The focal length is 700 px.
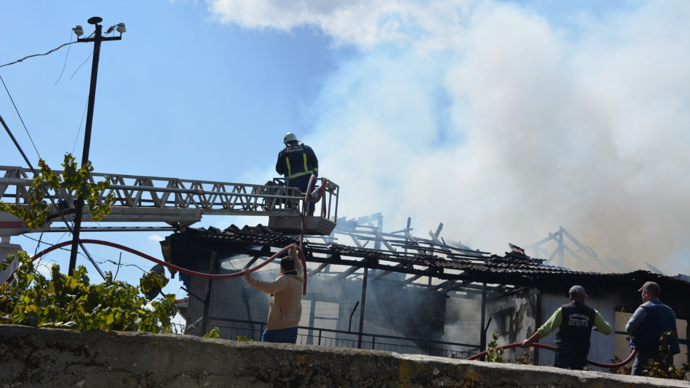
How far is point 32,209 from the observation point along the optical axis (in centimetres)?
517

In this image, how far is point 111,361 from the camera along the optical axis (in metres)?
3.32

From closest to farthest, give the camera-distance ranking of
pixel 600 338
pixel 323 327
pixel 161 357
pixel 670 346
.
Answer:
pixel 161 357 < pixel 670 346 < pixel 600 338 < pixel 323 327

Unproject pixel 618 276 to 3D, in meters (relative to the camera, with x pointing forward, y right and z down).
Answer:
(13.70, 5.38, 1.63)

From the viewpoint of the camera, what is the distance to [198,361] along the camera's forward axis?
11.1 feet

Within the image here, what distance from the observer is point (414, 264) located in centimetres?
1405

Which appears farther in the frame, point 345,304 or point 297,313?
point 345,304

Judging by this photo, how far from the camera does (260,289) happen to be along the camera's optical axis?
20.2 feet

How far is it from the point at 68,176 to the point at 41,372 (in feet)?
5.52

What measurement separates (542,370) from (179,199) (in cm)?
1078

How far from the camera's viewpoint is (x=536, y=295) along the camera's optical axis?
47.2ft

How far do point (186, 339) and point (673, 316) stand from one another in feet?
17.4

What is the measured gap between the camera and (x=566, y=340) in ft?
21.7

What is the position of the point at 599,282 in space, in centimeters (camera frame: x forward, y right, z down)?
(1402, 513, 179)

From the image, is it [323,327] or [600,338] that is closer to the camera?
[600,338]

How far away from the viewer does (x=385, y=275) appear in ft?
52.7

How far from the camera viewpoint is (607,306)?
14.1 metres

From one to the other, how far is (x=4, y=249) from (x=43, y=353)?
20.9 feet

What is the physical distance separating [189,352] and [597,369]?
12.1 meters

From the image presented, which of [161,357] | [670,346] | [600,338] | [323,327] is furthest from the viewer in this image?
[323,327]

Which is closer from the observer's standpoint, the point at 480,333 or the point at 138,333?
the point at 138,333

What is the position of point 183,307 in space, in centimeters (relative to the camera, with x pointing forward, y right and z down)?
(1730, -403, 282)

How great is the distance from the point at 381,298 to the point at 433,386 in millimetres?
12915
